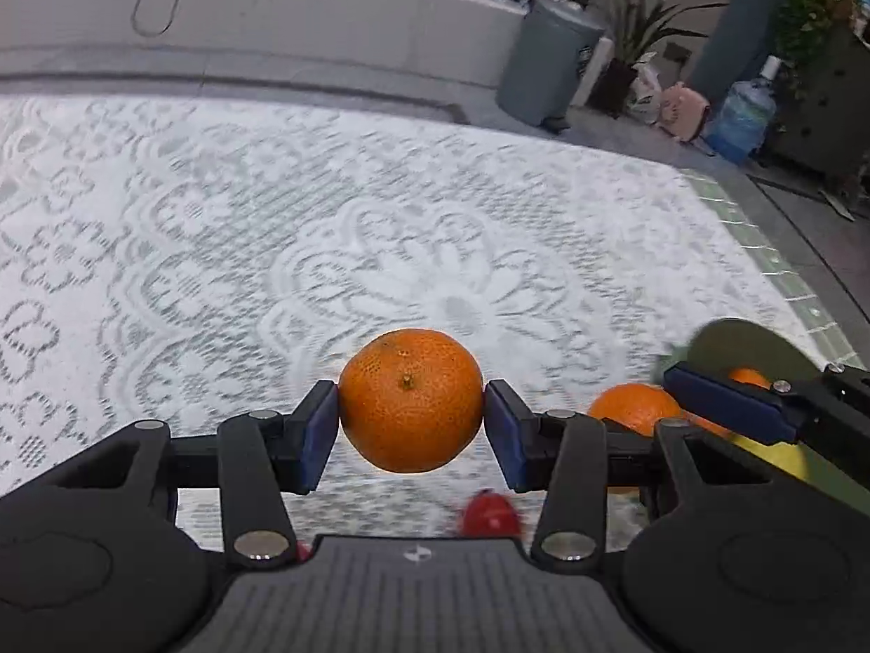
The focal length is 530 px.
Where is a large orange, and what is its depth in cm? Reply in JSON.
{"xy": [412, 393], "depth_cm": 14.3}
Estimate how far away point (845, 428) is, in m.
0.124
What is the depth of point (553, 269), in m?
0.427
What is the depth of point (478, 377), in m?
0.156
